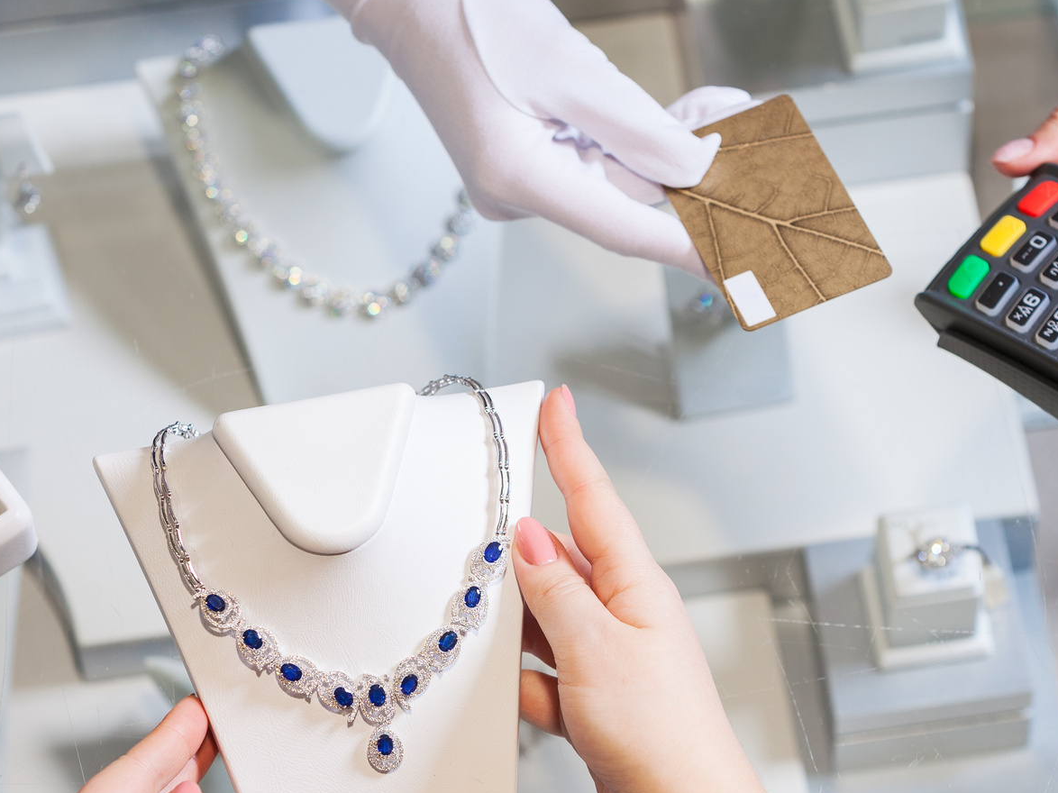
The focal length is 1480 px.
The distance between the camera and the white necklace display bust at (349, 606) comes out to 513 millimetres.
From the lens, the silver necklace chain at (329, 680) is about 513 millimetres away.
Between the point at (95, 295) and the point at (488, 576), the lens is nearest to the point at (488, 576).
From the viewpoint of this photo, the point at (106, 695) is 577 millimetres away.
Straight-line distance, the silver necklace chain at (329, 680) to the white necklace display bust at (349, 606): 27 millimetres.
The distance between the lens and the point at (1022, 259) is 560 millimetres.
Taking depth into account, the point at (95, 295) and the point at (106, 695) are 181 millimetres apart.
